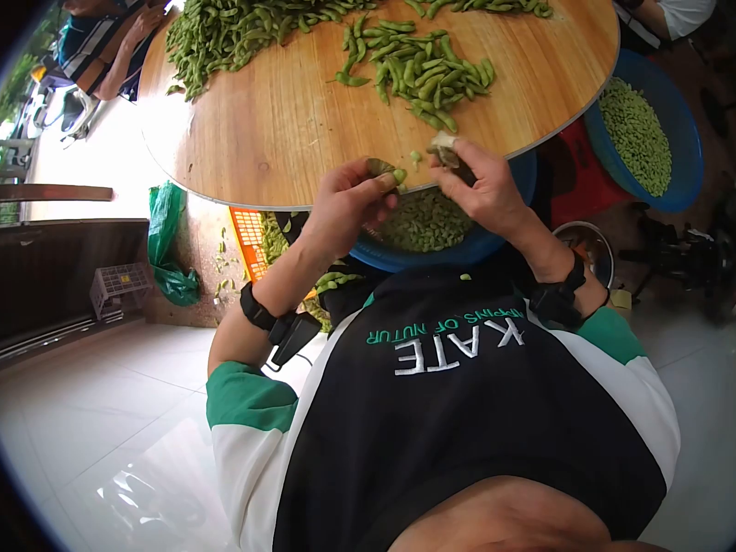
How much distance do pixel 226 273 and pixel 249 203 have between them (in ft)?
3.69

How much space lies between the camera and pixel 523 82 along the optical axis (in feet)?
0.92

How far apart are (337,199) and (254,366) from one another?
0.21 metres

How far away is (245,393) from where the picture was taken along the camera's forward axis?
0.25 meters

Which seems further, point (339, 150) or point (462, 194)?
point (339, 150)

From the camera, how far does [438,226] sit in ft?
1.79

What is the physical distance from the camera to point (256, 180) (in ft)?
1.25

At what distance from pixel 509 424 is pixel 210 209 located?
5.072ft

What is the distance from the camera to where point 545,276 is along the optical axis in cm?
29.4

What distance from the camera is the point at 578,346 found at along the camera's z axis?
0.675ft

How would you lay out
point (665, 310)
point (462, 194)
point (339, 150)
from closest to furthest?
point (462, 194) → point (339, 150) → point (665, 310)

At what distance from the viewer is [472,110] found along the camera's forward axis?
0.31m

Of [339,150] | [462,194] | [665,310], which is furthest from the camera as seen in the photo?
[665,310]

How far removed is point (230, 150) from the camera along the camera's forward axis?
383mm

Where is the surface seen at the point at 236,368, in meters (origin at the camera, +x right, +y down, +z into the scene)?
(-0.156, 0.108, 0.295)

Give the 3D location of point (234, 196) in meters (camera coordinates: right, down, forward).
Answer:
(-0.208, -0.118, 0.388)

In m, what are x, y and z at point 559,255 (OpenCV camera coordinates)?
(0.221, -0.022, 0.274)

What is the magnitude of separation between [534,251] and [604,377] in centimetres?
16.2

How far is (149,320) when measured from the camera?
161.7 centimetres

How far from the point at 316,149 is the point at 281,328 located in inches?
9.26

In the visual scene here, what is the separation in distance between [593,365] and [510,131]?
0.30m

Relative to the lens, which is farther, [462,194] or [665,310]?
[665,310]
